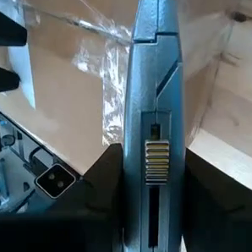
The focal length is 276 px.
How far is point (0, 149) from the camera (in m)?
2.489
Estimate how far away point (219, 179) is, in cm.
7.5
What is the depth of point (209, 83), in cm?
20.5
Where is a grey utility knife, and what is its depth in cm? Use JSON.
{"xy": [149, 111], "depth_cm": 7.8}
